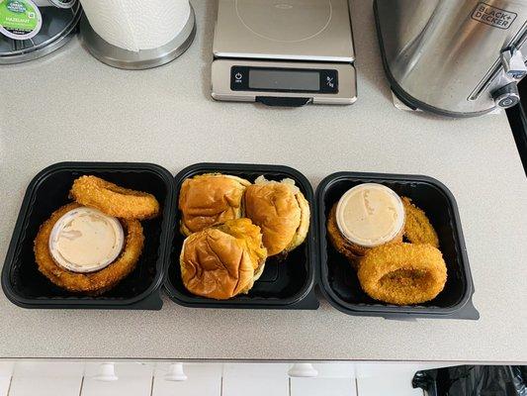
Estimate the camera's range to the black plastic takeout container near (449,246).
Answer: 70.9 cm
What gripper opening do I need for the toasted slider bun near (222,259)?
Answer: 8.4 cm
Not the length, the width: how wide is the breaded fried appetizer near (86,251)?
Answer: 10.4 cm
